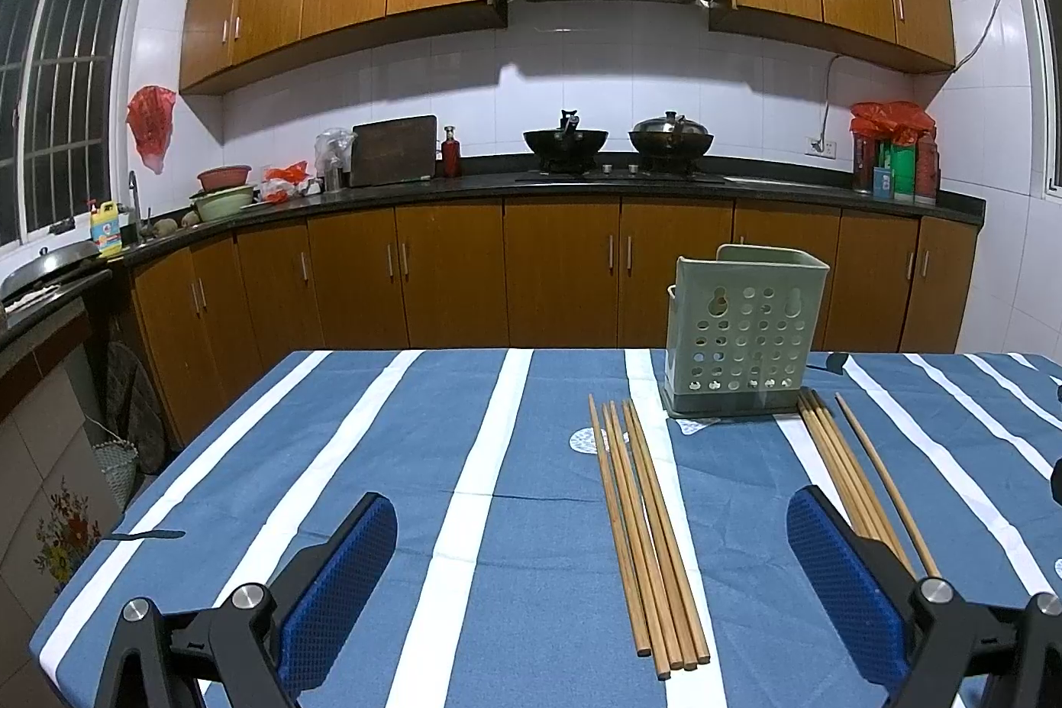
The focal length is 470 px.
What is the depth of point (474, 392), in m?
0.45
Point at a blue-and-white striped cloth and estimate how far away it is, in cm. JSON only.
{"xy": [489, 705], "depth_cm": 17.2}
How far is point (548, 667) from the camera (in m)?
0.20
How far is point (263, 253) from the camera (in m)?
1.48
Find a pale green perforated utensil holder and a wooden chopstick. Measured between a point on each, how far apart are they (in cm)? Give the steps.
Pale green perforated utensil holder: pixel (744, 312), depth ≈ 37.4 cm
Wooden chopstick: pixel (604, 463), depth ≈ 35.0 cm
Offset across the image ≈ 16.5 cm
Depth offset = 37.4 - 35.0 = 2.4 cm
Total distance = sqrt(offset across the image^2 + depth offset^2) = sqrt(16.5^2 + 2.4^2) = 16.7 cm
